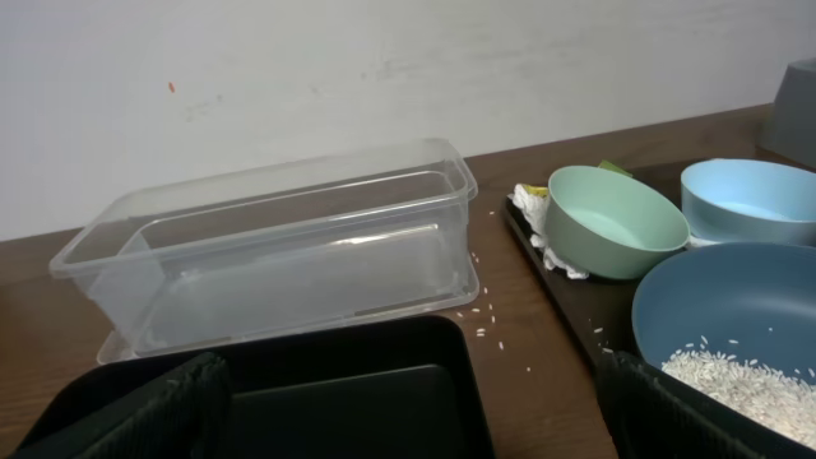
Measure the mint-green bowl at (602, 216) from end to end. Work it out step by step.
Real span ≈ 10.8 cm
Edge pixels: (548, 210), (685, 242)
Span in the image = √((685 − 548)² + (242 − 210)²) = 141 px
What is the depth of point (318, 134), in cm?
56.8
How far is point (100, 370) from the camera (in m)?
0.280
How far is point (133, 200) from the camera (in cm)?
39.2
